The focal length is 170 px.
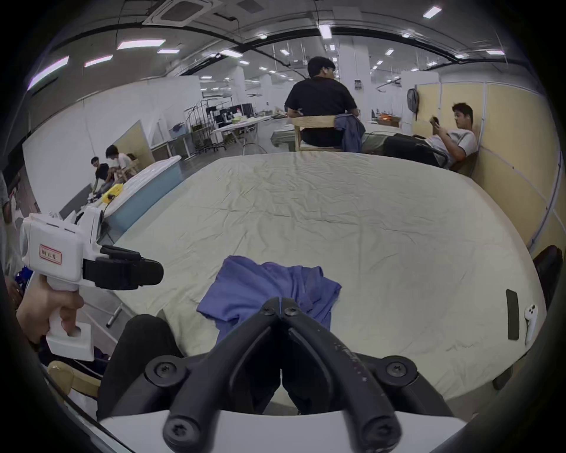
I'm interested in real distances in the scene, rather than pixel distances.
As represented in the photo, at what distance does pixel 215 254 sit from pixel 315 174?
1.800 feet

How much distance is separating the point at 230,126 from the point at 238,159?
0.624 m

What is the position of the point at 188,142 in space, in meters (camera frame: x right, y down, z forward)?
(-2.810, -2.517, 4.030)

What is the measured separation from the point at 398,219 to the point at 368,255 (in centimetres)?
19.2

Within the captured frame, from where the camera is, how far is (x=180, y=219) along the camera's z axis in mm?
598

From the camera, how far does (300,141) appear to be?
55.58 inches

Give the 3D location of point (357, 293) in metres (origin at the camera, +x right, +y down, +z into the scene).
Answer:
(0.148, 0.132, 0.298)

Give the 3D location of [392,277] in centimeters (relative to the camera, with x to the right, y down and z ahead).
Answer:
(23.9, 11.0, 30.6)

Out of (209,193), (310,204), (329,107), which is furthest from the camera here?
(329,107)

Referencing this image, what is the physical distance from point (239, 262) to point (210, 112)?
6430 mm

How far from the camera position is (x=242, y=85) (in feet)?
17.816

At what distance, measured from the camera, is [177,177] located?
892 millimetres

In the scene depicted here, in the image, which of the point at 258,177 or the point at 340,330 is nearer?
the point at 340,330

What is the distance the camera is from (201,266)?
1.324 ft

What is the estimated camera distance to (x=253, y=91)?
5.722 m

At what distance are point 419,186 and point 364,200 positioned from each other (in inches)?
13.43

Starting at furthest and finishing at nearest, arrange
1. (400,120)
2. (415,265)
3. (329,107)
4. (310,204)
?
(400,120)
(329,107)
(310,204)
(415,265)

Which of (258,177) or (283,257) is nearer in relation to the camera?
(283,257)

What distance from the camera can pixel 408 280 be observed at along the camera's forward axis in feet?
0.953

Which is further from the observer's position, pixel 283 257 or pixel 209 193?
pixel 209 193

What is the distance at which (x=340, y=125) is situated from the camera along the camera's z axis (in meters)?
1.032

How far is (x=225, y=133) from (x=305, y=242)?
224.68 inches

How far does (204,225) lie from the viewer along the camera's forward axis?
541 millimetres
